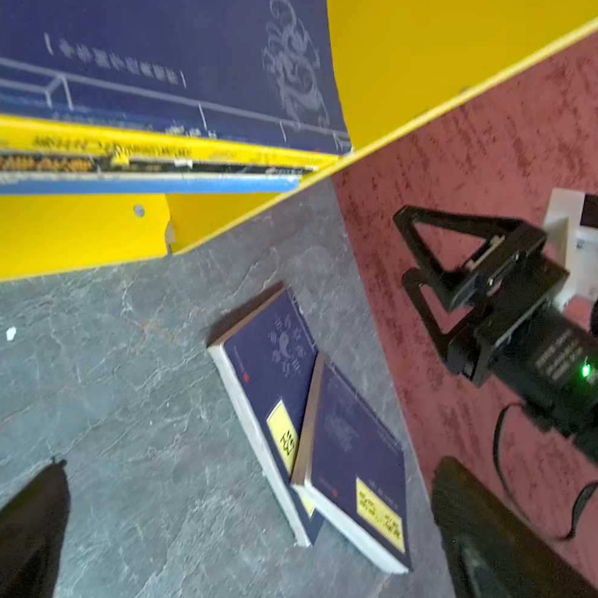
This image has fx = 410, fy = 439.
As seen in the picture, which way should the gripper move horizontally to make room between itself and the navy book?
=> right
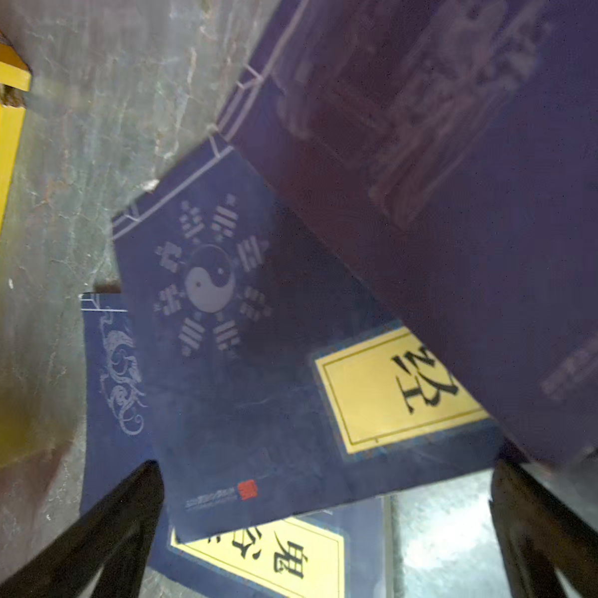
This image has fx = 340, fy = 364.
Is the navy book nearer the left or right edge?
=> right
